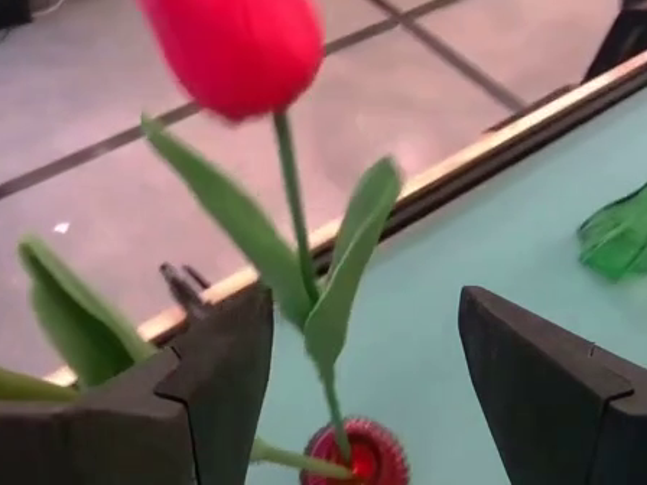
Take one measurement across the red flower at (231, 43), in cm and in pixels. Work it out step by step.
Physical size ~ 3.5 cm
Opposite edges: (159, 43), (321, 43)
Size in pixels = 321 - 159 = 162 px
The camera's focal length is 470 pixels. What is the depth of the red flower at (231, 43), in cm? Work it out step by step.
Distance from the camera = focal length * physical size / size in pixels = 470 * 3.5 / 162 = 10.2 cm
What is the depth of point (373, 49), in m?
1.99
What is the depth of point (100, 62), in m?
2.01
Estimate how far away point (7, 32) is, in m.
2.17
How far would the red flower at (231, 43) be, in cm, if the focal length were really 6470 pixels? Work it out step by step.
Distance from the camera = focal length * physical size / size in pixels = 6470 * 3.5 / 162 = 139.8 cm
